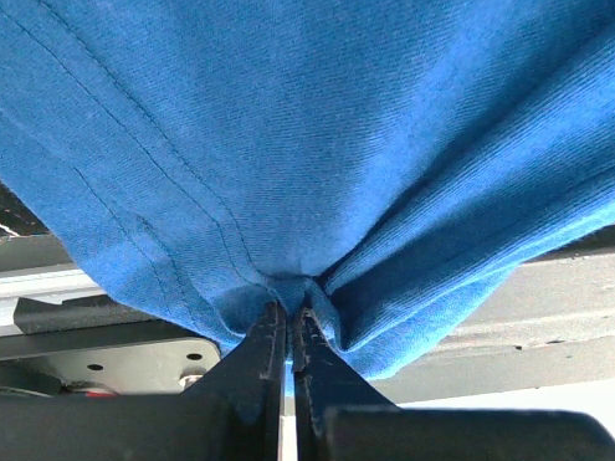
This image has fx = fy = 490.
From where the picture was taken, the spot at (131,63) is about 0.097 m away.
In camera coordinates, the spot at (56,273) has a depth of 0.162 m.
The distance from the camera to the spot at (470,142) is 0.119 m.
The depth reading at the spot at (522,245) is 0.126 m.
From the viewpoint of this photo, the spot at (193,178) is 0.118 m away.
